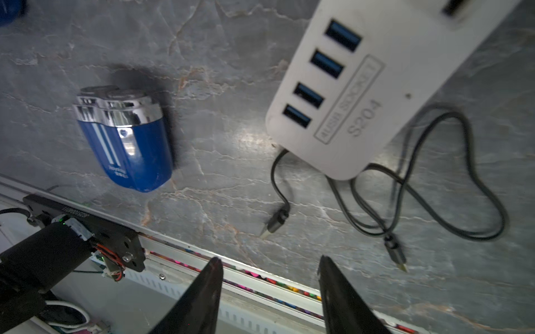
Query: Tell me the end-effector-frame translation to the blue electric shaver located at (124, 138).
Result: 9.3 centimeters left / 4.7 centimeters up / 4.9 centimeters forward
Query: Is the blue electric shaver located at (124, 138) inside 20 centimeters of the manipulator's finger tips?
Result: yes
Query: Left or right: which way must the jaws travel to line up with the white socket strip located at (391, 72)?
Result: right
